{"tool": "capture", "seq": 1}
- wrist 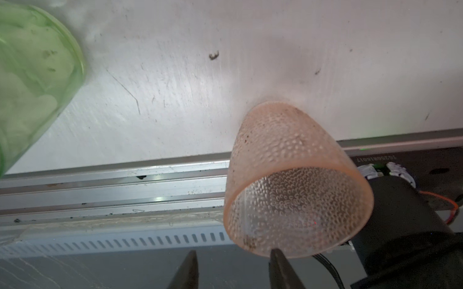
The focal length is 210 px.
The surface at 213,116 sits 161 millimeters from the camera.
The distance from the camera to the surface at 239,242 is 118 millimeters.
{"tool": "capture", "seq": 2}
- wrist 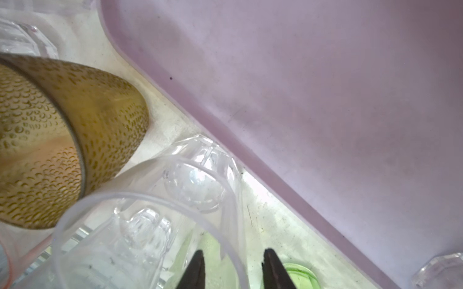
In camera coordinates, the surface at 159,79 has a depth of 138 millimeters.
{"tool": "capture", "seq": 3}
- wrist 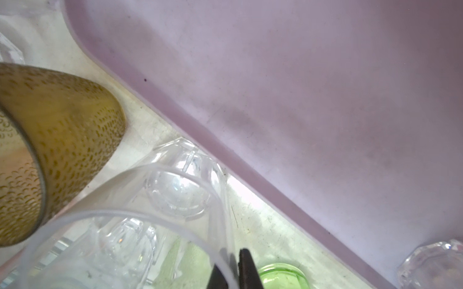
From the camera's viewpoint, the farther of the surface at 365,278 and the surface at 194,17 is the surface at 365,278.
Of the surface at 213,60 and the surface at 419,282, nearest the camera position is the surface at 213,60.
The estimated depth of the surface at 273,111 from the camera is 137 millimeters.
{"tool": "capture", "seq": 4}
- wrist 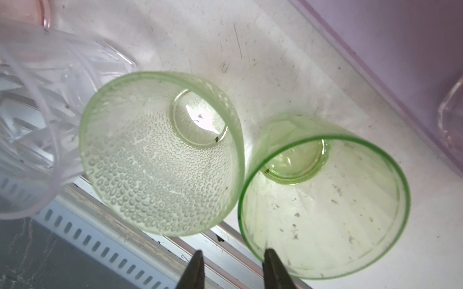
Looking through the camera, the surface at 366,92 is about 144 millimeters away.
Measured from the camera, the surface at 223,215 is 95 millimeters away.
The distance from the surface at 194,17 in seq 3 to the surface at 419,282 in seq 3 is 236 millimeters.
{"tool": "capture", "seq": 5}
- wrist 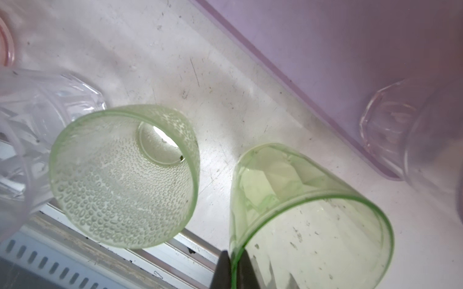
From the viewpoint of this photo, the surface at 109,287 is 222 millimeters away.
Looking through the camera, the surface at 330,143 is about 185 millimeters away.
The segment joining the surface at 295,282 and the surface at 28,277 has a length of 273 millimeters.
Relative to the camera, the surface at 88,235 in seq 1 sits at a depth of 248 millimeters.
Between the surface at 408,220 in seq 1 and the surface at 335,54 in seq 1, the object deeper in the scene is the surface at 335,54 in seq 1.
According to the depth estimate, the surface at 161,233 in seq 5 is 118 millimeters from the camera.
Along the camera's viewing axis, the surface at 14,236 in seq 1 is 246 millimeters out.
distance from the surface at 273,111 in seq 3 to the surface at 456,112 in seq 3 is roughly 113 millimeters
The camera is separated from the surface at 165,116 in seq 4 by 155 millimeters.
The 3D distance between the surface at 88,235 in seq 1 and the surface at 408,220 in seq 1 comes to 307 millimeters.
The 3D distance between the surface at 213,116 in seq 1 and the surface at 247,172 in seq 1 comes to 77 millimeters.
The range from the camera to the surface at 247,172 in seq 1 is 95 millimeters.
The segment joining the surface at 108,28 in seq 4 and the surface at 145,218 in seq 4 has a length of 127 millimeters.
